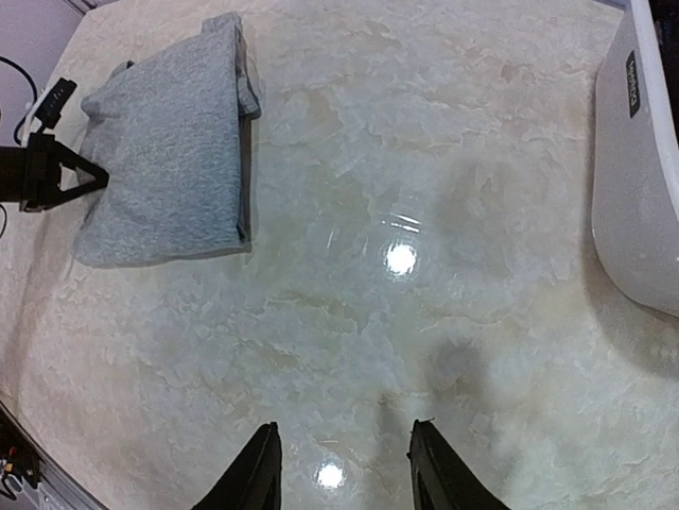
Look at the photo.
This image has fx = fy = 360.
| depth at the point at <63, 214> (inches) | 15 |
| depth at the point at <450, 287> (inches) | 10 |
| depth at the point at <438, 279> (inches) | 10 |
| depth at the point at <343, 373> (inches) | 10 |
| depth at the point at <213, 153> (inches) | 12 |
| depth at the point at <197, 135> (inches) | 12 |
